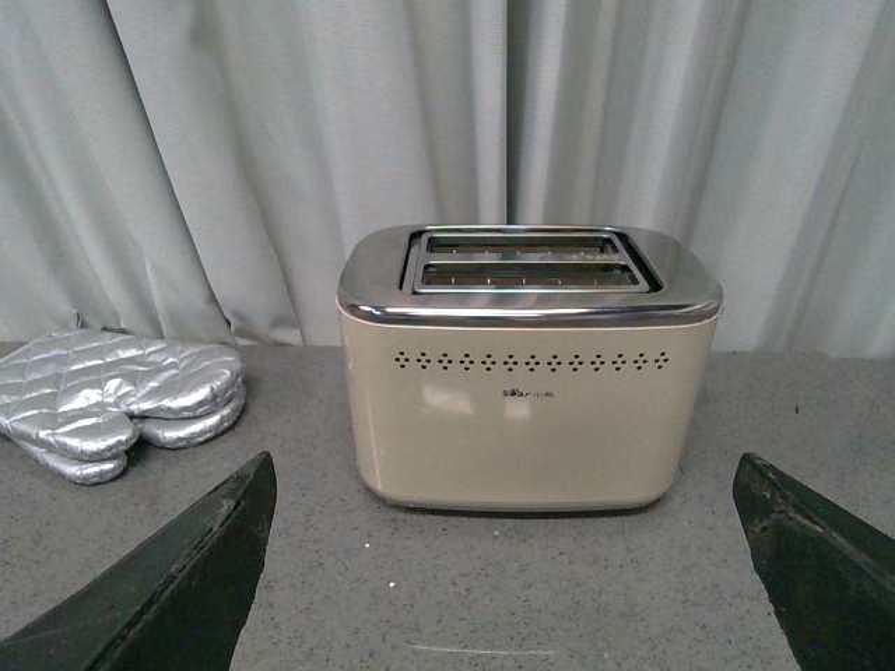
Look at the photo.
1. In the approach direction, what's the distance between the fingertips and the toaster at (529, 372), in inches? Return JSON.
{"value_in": 8.3}
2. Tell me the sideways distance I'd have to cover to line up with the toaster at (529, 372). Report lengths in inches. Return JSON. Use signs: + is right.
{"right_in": 1.6}
